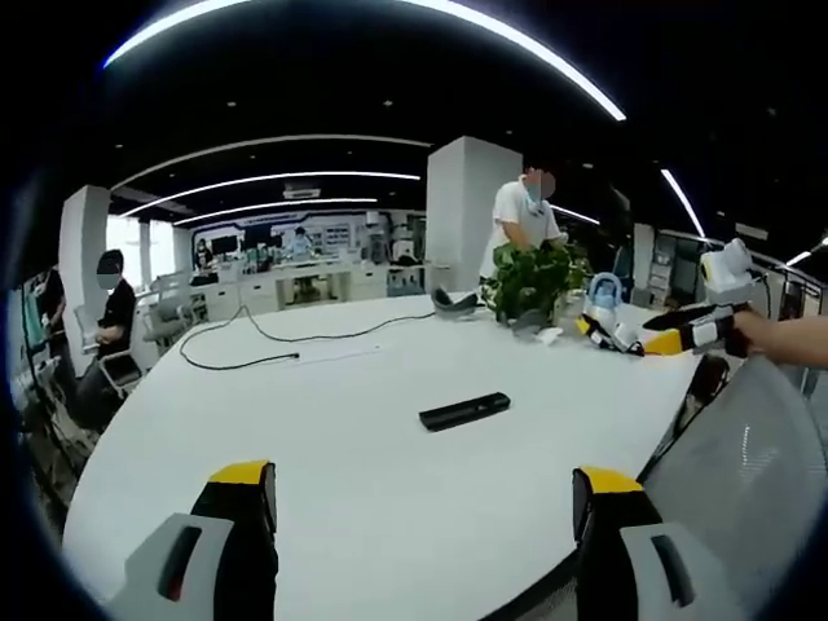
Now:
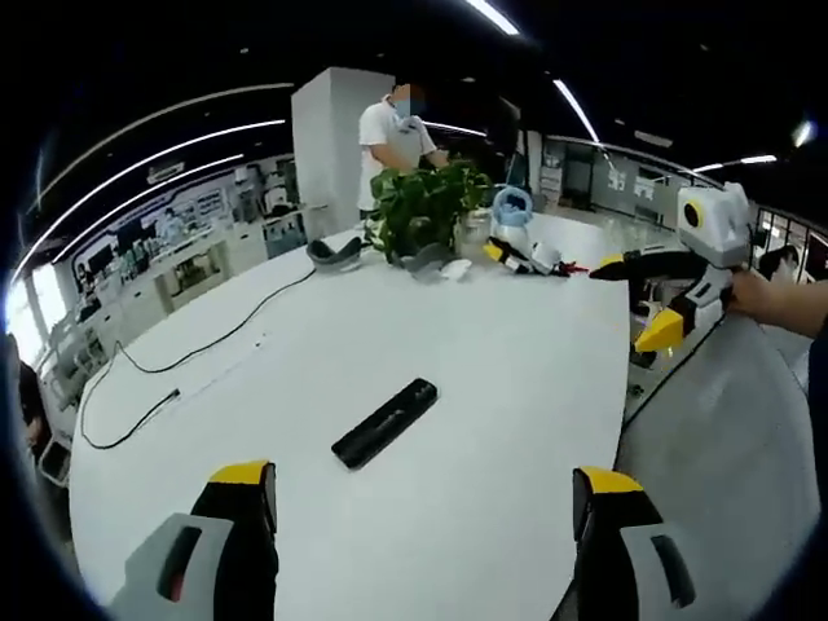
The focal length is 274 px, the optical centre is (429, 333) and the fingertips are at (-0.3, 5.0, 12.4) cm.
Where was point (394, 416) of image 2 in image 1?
[474, 408]
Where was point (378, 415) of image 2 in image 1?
[462, 405]
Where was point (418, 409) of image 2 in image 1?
[493, 410]
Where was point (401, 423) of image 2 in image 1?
[478, 414]
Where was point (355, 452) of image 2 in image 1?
[437, 421]
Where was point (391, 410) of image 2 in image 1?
[473, 405]
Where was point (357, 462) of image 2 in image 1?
[437, 427]
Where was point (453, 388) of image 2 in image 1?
[523, 405]
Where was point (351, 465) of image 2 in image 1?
[431, 427]
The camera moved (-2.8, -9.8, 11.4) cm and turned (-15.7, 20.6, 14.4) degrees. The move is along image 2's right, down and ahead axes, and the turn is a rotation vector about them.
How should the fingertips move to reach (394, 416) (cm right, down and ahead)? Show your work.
Match in image 1: (474, 408)
Lens distortion: small
Without the rotation = (474, 408) rotated by (15.7, -20.6, -14.4) degrees = (382, 330)
Shift in y = 330 - 416 = -86 px
Pixels from centre = 330 - 333 = -3 px
Depth = (focal length * move down - pixels from centre * move ahead) / shift = (274 * (-9.8) - (-3) * 11.4) / (-86) = (-2685.2 - (-34.2)) / (-86) = -2651 / (-86) = 30.8 cm
Right of the camera ~ -4.2 cm
Down from the camera ~ 9.7 cm
Offset = (right, down, depth) - fingertips = (-4.2, 9.7, 30.8) - (-0.3, 5.0, 12.4) = (-3.9, 4.7, 18.4) cm
Between the fingers? no
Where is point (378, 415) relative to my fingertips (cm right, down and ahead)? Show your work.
Match in image 1: (462, 405)
Lens distortion: small
Without the rotation = (462, 405) rotated by (15.7, -20.6, -14.4) degrees = (370, 331)
Shift in y = 331 - 415 = -84 px
Pixels from centre = 331 - 333 = -2 px
Depth = (focal length * move down - pixels from centre * move ahead) / shift = (274 * (-9.8) - (-2) * 11.4) / (-84) = (-2685.2 - (-22.8)) / (-84) = -2662.4 / (-84) = 31.7 cm
Right of the camera ~ -6.2 cm
Down from the camera ~ 9.9 cm
Offset = (right, down, depth) - fingertips = (-6.2, 9.9, 31.7) - (-0.3, 5.0, 12.4) = (-5.9, 4.9, 19.3) cm
Between the fingers? no
